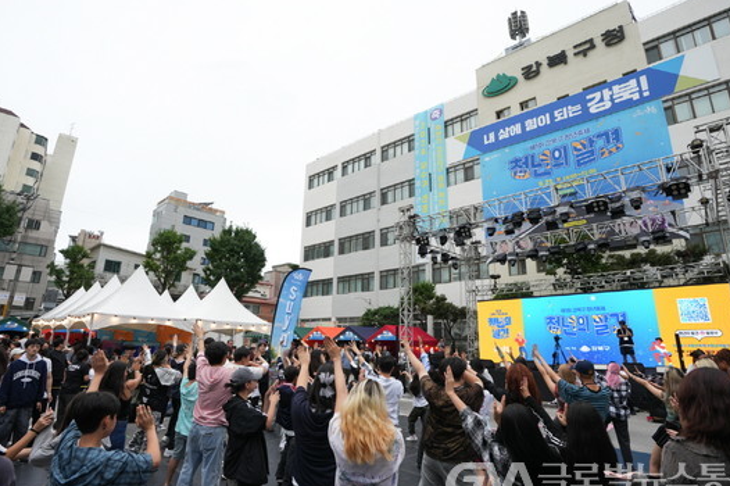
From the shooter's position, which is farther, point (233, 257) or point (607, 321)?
point (233, 257)

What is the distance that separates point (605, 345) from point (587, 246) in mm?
3811

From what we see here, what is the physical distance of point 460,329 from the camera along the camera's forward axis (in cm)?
2661

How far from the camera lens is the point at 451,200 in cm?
2810

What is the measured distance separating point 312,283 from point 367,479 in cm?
3365

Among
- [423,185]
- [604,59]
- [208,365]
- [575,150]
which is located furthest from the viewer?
[423,185]

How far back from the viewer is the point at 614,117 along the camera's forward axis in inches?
694

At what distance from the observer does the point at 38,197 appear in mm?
37097

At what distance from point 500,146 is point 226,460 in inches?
822

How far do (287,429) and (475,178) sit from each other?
2490 centimetres

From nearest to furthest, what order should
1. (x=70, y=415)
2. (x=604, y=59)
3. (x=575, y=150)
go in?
(x=70, y=415)
(x=575, y=150)
(x=604, y=59)

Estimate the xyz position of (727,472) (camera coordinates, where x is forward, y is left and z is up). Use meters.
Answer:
(1.79, -1.69, -1.07)

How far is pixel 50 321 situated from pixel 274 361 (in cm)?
1360

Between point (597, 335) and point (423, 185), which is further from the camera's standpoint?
point (423, 185)

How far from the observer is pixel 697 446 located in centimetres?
191

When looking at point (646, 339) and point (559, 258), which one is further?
point (559, 258)

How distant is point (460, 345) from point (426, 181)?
492 inches

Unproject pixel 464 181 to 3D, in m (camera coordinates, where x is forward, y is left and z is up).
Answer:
(27.57, -7.21, 4.50)

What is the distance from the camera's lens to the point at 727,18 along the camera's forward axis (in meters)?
19.4

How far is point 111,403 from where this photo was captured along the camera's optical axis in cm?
220

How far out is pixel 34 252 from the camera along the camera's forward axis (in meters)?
35.4

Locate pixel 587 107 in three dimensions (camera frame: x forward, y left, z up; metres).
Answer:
(18.48, -10.85, 6.60)

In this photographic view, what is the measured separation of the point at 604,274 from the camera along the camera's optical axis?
56.9 ft
